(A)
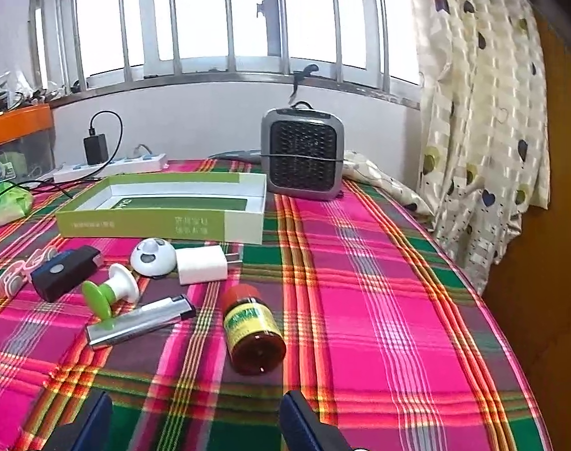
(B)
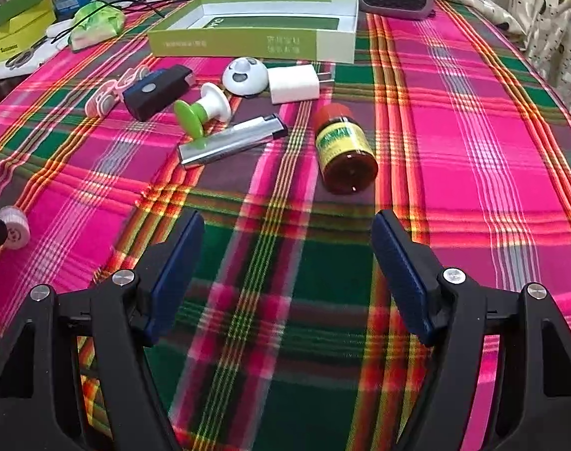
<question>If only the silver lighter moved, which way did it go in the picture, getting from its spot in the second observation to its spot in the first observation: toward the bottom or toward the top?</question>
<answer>Toward the bottom</answer>
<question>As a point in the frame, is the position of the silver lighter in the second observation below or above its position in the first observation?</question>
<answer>Above</answer>
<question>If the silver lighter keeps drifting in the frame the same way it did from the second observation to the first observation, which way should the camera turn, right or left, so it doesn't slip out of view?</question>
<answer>Left</answer>
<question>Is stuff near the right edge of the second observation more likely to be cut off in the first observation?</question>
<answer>No</answer>
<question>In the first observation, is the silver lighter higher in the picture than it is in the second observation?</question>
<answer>No</answer>
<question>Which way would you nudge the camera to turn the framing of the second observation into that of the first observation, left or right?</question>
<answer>Right</answer>
